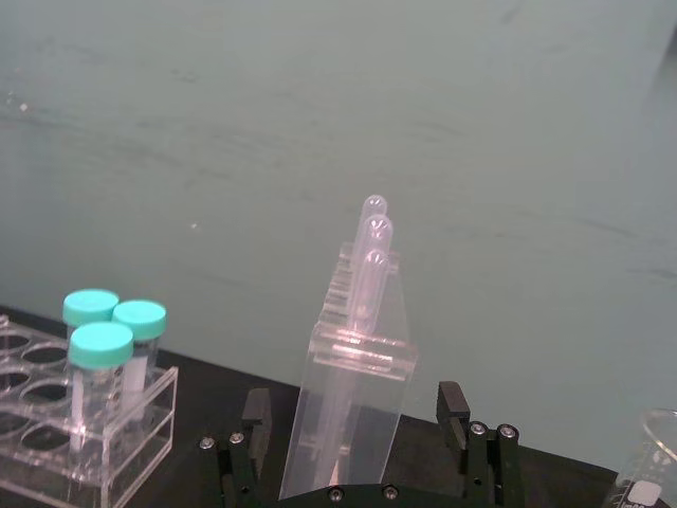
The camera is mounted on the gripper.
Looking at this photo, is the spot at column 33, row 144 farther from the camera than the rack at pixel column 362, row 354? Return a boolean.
true

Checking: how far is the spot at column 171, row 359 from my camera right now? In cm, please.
The distance from the camera to the spot at column 171, row 359 is 44.5 cm.

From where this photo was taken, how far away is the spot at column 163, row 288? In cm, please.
The z-distance from the camera to the spot at column 163, row 288 is 74.7 cm.

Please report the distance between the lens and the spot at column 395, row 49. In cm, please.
From where the picture was taken, the spot at column 395, row 49 is about 57.5 cm away.

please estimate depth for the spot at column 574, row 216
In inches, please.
From where the picture was taken, the spot at column 574, row 216 is about 23.5 in away.

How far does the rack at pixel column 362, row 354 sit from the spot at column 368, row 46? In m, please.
The real-world distance between the spot at column 368, row 46 and the rack at pixel column 362, row 354 is approximately 0.527 m.

